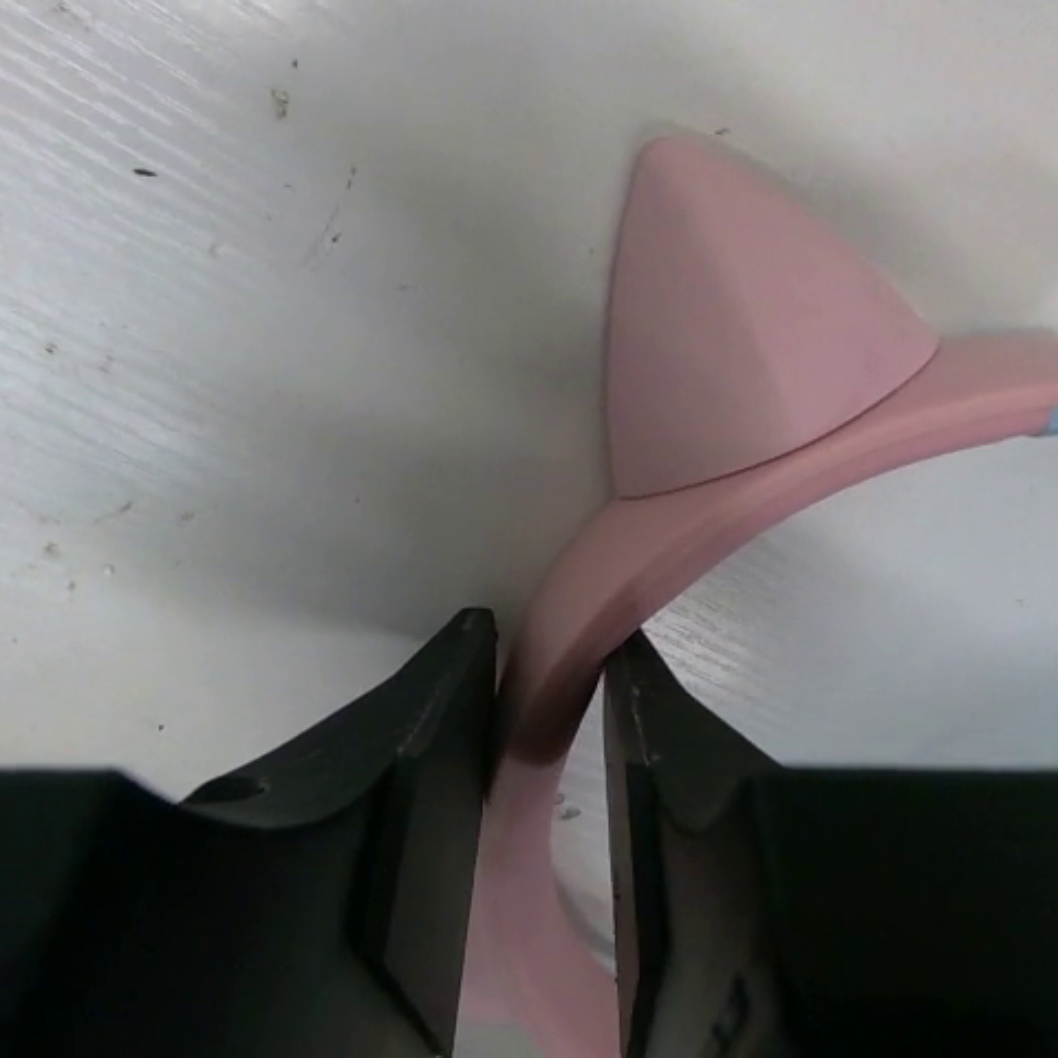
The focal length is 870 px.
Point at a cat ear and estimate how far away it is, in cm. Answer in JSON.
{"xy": [759, 336], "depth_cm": 11.9}
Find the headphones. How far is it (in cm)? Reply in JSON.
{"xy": [779, 380], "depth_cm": 12.0}
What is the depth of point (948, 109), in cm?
12.4
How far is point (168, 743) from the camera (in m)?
0.148
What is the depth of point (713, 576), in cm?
15.4
